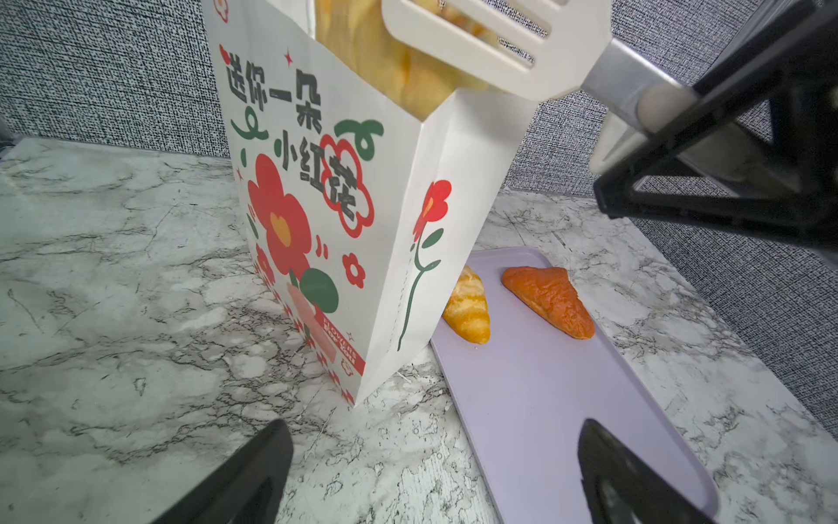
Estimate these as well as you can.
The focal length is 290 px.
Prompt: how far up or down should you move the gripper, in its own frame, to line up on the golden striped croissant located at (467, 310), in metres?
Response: Move 0.117 metres down.

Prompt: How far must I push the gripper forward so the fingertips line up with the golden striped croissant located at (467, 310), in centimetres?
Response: About 24.0 centimetres along the axis.

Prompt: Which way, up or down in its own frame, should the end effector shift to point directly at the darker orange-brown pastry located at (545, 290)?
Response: You'd move down.

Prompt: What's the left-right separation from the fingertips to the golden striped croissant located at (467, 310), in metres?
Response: Roughly 0.048 metres to the right.

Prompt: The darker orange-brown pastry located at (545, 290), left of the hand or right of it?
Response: Right for the darker orange-brown pastry located at (545, 290).

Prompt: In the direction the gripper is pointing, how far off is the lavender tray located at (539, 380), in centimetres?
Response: Estimated 20.5 centimetres.

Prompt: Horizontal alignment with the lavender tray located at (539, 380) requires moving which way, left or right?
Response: That's right.

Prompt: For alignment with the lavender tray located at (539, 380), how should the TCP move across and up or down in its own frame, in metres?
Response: It's 0.138 metres to the right and 0.193 metres down in the gripper's frame.

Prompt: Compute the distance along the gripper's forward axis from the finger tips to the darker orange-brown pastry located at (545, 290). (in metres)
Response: 0.297 metres forward.

